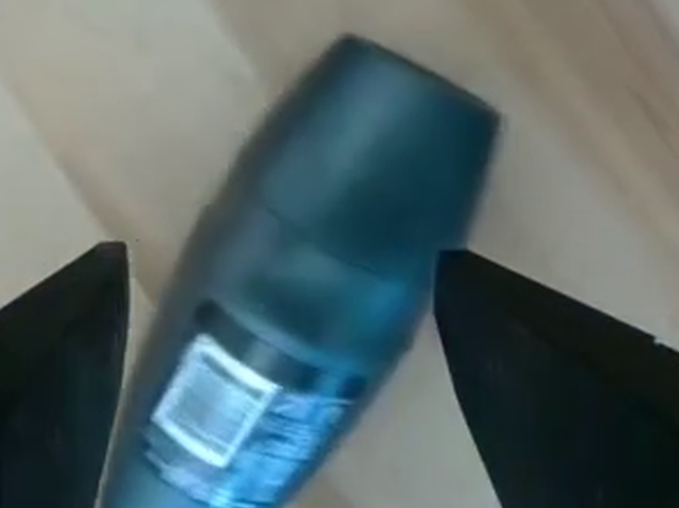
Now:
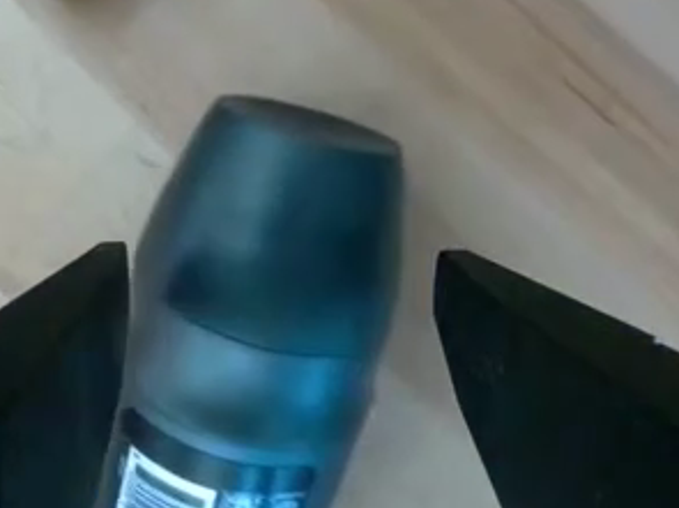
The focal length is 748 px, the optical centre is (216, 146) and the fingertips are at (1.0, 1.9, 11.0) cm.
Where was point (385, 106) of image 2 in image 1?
[470, 75]
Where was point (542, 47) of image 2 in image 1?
[621, 52]
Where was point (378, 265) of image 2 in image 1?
[458, 212]
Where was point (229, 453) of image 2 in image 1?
[291, 350]
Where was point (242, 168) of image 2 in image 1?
[361, 99]
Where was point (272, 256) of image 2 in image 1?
[369, 185]
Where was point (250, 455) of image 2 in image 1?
[311, 355]
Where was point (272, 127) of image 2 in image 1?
[397, 69]
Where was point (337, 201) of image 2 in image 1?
[441, 148]
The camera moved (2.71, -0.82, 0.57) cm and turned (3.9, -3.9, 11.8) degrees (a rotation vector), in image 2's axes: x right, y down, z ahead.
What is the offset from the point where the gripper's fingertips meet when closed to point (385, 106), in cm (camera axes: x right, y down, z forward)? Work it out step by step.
Same point in image 1: (470, 75)
Lens distortion: small
Corrected for the turn = (470, 75) rotated by (-3.9, 3.9, -11.8) degrees = (511, 68)
Disparity in x = 511 - 385 = 126 px
Pixels from centre = 511 - 216 = 295 px
Depth = (focal length × move right - pixels from centre × move ahead) / disparity = (748 × 2.71 - 295 × 0.57) / 126 = (2027.08 - 168.15) / 126 = 1858.93 / 126 = 14.8 cm
Right of the camera = (x - centre x) × depth / focal length = (385 - 216) × 14.8 / 748 = 3.3 cm
Down from the camera = (y - centre y) × depth / focal length = (106 - 146) × 14.8 / 748 = -0.8 cm
Offset = (right, down, depth) - fingertips = (3.3, -0.8, 14.8) - (1.0, 1.9, 11.0) = (2.3, -2.7, 3.8) cm
Would closing now pinch that exact spot? no
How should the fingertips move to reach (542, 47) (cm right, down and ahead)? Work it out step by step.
Same point in image 1: (621, 52)
Lens distortion: small
Corrected for the turn = (621, 52) rotated by (-3.9, 3.9, -11.8) degrees = (661, 12)
Disparity in x = 661 - 542 = 119 px
Pixels from centre = 661 - 216 = 445 px
Depth = (focal length × move right - pixels from centre × move ahead) / disparity = (748 × 2.71 - 445 × 0.57) / 119 = (2027.08 - 253.65) / 119 = 1773.43 / 119 = 14.9 cm
Right of the camera = (x - centre x) × depth / focal length = (542 - 216) × 14.9 / 748 = 6.5 cm
Down from the camera = (y - centre y) × depth / focal length = (47 - 146) × 14.9 / 748 = -2.0 cm
Offset = (right, down, depth) - fingertips = (6.5, -2.0, 14.9) - (1.0, 1.9, 11.0) = (5.5, -3.9, 3.9) cm
Would closing now pinch that exact spot? no
